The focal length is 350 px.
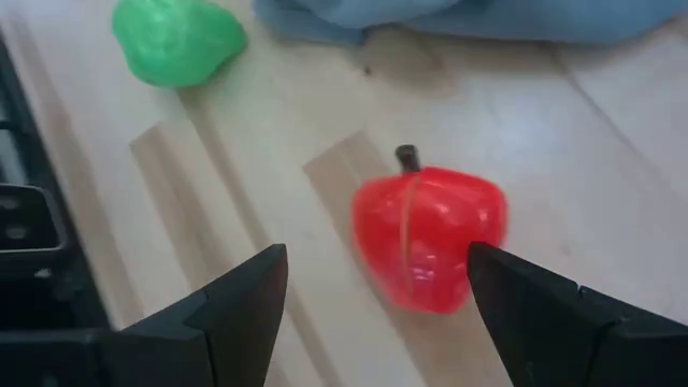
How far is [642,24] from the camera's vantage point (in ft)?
0.463

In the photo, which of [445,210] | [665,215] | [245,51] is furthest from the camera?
[245,51]

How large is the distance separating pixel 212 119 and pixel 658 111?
0.719ft

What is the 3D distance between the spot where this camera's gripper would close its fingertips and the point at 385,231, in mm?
13

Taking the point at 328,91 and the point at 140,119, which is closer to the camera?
the point at 328,91

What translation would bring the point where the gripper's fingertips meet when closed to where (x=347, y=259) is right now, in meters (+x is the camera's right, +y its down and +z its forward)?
(-0.009, 0.013, 0.063)

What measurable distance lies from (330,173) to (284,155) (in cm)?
2.8

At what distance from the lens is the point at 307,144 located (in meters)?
0.185

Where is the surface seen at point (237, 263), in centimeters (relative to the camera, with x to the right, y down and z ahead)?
(-5.7, 3.6, 18.5)

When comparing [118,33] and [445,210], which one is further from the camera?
[118,33]

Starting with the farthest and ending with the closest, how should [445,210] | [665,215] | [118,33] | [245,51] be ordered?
[245,51] > [118,33] > [665,215] > [445,210]

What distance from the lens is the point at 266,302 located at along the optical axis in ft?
0.278

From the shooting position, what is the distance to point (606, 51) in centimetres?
15.9

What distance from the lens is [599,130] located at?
155mm

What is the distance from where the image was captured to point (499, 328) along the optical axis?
8.8 cm

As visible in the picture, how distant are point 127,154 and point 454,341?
0.210 metres

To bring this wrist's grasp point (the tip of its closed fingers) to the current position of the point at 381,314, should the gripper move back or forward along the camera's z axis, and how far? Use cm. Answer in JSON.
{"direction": "forward", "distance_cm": 5.6}

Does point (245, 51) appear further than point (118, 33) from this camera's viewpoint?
Yes

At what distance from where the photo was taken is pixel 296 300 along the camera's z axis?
175mm

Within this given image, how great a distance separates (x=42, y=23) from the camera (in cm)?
24.2

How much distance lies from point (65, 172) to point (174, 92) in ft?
0.294

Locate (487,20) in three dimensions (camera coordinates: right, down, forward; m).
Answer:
(0.060, -0.074, 0.147)

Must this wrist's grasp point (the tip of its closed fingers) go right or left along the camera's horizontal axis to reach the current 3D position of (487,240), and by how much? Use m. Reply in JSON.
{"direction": "right", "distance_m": 0.038}

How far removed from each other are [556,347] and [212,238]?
16.7 centimetres

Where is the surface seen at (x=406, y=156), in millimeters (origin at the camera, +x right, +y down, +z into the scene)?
(29, -19, 167)

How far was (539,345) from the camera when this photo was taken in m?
0.073

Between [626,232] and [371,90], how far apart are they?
132 mm
